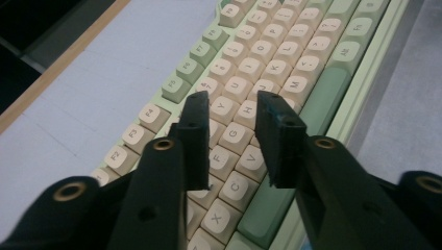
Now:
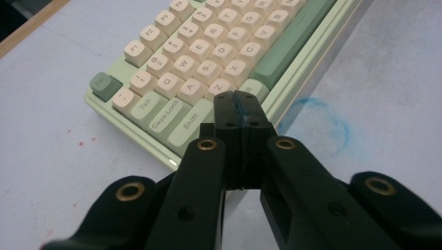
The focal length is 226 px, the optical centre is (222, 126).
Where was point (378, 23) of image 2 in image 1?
[400, 120]
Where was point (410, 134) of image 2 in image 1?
out of view
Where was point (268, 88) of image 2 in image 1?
[263, 247]
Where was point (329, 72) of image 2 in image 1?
hidden
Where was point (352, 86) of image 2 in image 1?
hidden
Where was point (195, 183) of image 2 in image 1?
on the gripper
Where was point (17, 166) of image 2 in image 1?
out of view
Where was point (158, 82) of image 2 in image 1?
hidden
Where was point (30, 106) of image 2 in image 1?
out of view
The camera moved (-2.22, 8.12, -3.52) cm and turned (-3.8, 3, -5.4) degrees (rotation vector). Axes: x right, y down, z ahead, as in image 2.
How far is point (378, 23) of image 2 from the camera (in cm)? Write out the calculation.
Match in image 1: (400, 120)
Lens distortion: small
Without the rotation = (400, 120) rotated by (3.8, -3, 5.4) degrees = (382, 121)
Disparity in y = 121 - 23 = 98 px
Pixels from centre = 121 - 126 = -5 px
Depth = (focal length * move down - pixels from centre * move ahead) / disparity = (226 * 8.12 - (-5) * (-3.52)) / 98 = (1835.12 - 17.6) / 98 = 1817.52 / 98 = 18.5 cm
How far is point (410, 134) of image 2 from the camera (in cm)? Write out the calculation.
Match in image 1: out of view, so can't triangulate
Depth by eye ~ 13.8 cm
